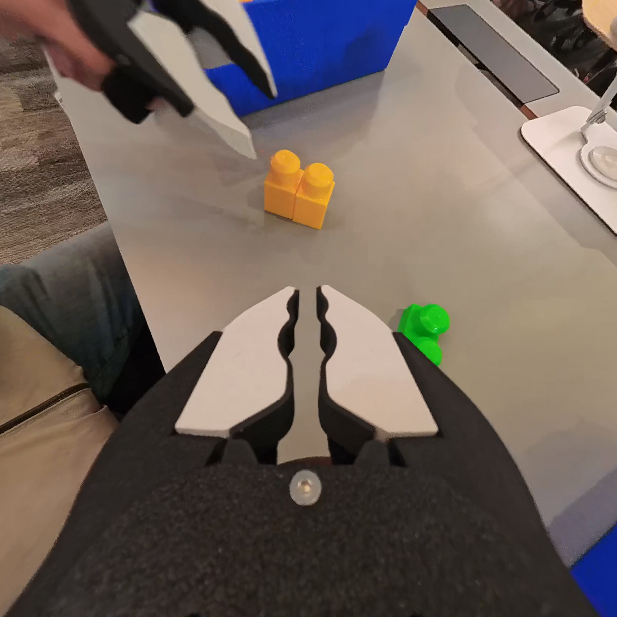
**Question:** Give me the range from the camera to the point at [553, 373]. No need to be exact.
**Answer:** approximately 26 centimetres

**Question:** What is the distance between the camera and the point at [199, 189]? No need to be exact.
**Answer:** approximately 28 centimetres

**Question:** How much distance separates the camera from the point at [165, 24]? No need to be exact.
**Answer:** approximately 14 centimetres

